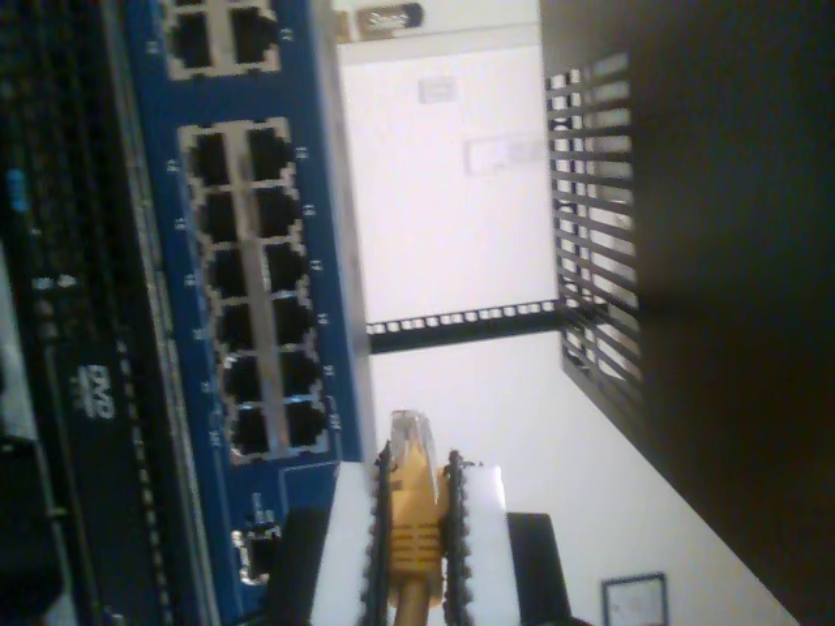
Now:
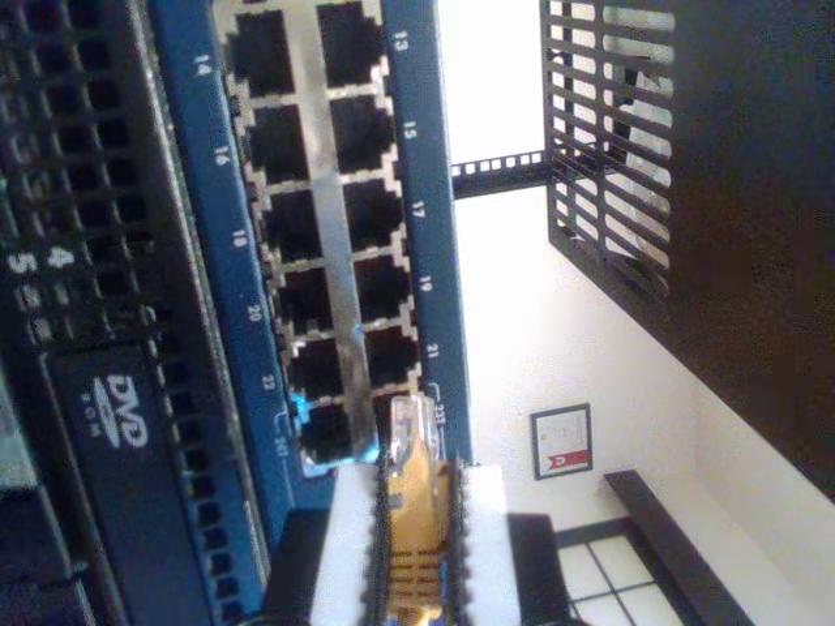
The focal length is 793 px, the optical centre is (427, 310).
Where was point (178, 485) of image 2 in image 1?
[133, 452]
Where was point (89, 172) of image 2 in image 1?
[90, 228]
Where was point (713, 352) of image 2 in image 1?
[674, 456]
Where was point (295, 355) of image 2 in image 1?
[228, 367]
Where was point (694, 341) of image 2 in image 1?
[662, 447]
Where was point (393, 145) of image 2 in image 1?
[297, 220]
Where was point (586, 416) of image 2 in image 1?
[661, 587]
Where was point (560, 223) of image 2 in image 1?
[571, 353]
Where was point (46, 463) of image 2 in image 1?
[44, 426]
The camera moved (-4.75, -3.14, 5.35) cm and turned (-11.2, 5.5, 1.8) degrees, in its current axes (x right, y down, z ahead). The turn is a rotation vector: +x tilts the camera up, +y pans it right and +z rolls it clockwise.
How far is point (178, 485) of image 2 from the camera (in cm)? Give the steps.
In image 1: (133, 452)
Lens distortion: small
Without the rotation = (133, 452) rotated by (11.2, -5.5, -1.8) degrees = (51, 309)
Disparity in y = 309 − 485 = -176 px
Pixels from centre = 309 − 310 = -1 px
Depth = (focal length × move down − pixels from centre × move ahead) / disparity = (793 × (-3.14) − (-1) × 5.35) / (-176) = (-2490.02 − (-5.35)) / (-176) = -2484.67 / (-176) = 14.1 cm
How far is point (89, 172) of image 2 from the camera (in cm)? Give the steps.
In image 1: (90, 228)
Lens distortion: small
Without the rotation = (90, 228) rotated by (11.2, -5.5, -1.8) degrees = (-26, 71)
Disparity in x = -26 − 89 = -115 px
Pixels from centre = -26 − 427 = -453 px
Depth = (focal length × move right − pixels from centre × move ahead) / disparity = (793 × (-4.75) − (-453) × 5.35) / (-115) = (-3766.75 − (-2423.55)) / (-115) = -1343.2 / (-115) = 11.7 cm
